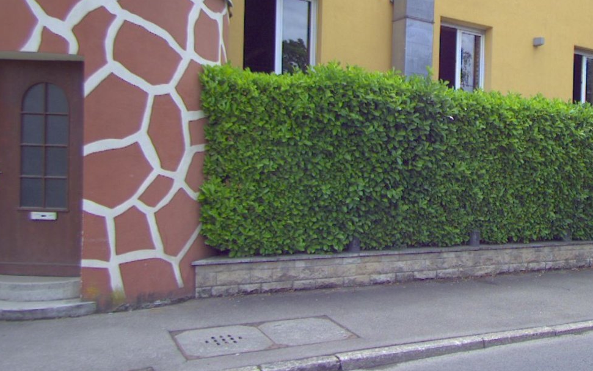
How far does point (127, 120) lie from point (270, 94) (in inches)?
66.8

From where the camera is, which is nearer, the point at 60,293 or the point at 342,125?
the point at 60,293

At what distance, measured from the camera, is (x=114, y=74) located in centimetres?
648

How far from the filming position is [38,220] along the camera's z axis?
690 centimetres

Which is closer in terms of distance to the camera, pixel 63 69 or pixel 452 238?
pixel 63 69

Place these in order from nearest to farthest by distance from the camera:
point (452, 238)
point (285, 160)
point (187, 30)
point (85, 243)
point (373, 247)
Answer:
point (85, 243), point (187, 30), point (285, 160), point (373, 247), point (452, 238)

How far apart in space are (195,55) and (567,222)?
6.48 meters

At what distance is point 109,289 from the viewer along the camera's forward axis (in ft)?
21.4

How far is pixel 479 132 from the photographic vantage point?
337 inches

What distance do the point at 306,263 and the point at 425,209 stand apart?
6.35ft

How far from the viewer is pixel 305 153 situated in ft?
24.9

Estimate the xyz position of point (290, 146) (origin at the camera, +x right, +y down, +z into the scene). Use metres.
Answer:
(-0.05, -0.46, 7.52)

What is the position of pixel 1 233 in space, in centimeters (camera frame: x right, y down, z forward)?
(-303, 49, 700)

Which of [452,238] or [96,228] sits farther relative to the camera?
[452,238]

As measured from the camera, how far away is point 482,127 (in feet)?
28.2

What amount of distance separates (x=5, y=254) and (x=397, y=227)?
15.1 ft

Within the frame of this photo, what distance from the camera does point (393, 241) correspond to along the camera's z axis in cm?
824

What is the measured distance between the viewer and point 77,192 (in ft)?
21.1

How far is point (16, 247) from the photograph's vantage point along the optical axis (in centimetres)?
696

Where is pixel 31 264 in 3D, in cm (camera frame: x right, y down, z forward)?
(-271, 80, 693)

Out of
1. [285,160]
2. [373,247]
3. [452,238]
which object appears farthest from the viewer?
[452,238]

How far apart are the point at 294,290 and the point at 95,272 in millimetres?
2223

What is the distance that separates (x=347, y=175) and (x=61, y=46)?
3.42m
